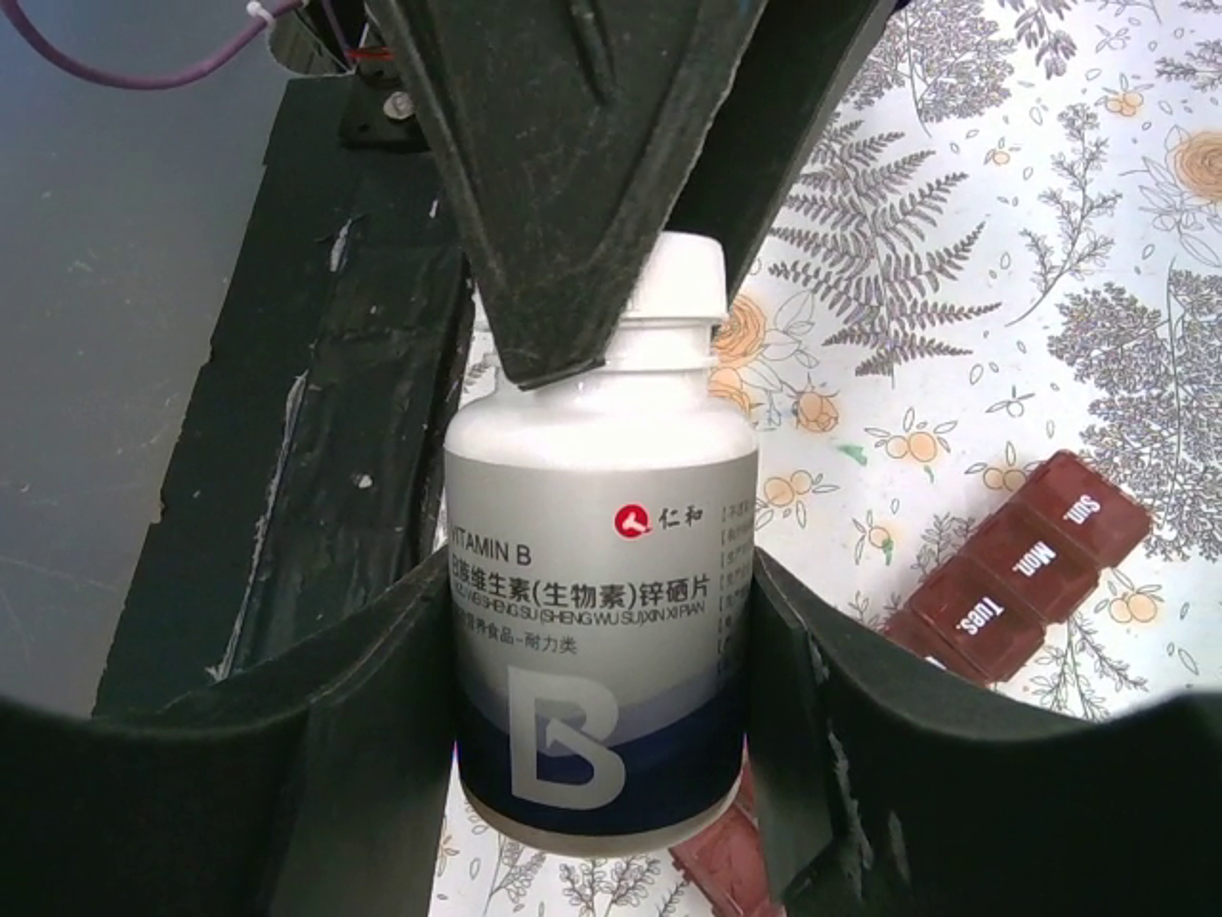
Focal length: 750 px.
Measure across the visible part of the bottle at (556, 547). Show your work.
Actual span ~ 4.6 cm
Endpoints: (451, 552), (752, 540)
Apparent span = sqrt((752 - 451)**2 + (552 - 540)**2) = 301 px
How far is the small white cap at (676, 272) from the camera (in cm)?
10.7
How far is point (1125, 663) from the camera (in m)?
0.26
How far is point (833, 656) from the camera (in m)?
0.09
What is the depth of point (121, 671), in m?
0.30
